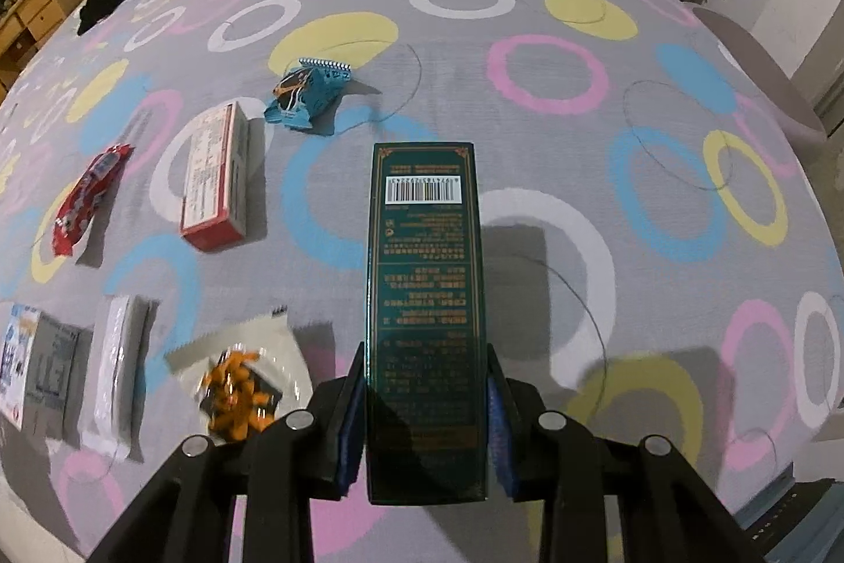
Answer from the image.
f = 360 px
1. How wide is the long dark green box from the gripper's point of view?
Roughly 1.5 inches.
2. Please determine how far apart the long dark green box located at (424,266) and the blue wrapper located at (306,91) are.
Roughly 6.1 inches.
